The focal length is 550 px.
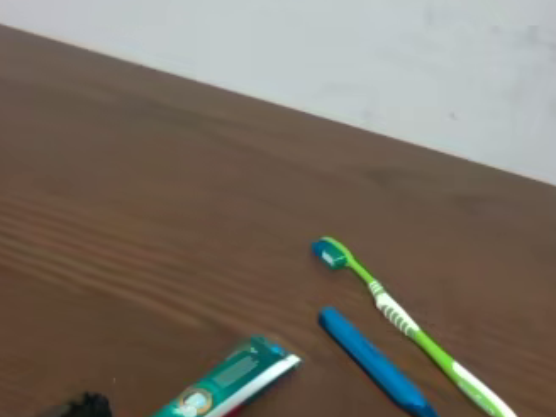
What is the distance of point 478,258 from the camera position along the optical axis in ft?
1.430

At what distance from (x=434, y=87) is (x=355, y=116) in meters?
0.093

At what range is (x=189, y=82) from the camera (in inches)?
25.32

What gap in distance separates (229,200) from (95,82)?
0.241 metres

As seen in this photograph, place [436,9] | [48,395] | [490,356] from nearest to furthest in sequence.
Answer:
1. [48,395]
2. [490,356]
3. [436,9]

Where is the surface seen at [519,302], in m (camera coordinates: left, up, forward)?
(-0.182, -0.071, 0.393)

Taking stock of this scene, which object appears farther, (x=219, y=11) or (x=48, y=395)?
(x=219, y=11)

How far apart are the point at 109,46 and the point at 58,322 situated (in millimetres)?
420

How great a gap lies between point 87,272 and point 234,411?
0.462 feet

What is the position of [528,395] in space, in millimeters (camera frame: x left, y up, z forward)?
(-154, -116, 317)

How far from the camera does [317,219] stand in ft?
1.472

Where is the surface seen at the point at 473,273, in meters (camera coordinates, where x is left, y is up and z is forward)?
(-0.154, -0.051, 0.416)

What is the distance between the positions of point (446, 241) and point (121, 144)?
290 millimetres

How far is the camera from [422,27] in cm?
54.2

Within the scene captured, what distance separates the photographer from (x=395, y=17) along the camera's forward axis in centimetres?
54.6

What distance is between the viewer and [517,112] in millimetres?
553

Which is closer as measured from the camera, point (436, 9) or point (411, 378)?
point (411, 378)

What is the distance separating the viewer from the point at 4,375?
0.948 feet

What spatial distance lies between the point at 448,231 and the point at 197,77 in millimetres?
341

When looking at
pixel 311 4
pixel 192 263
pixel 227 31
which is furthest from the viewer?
pixel 227 31

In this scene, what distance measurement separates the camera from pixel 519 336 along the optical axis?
0.362 m

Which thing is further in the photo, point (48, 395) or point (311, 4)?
point (311, 4)

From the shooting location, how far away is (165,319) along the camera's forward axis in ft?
1.097
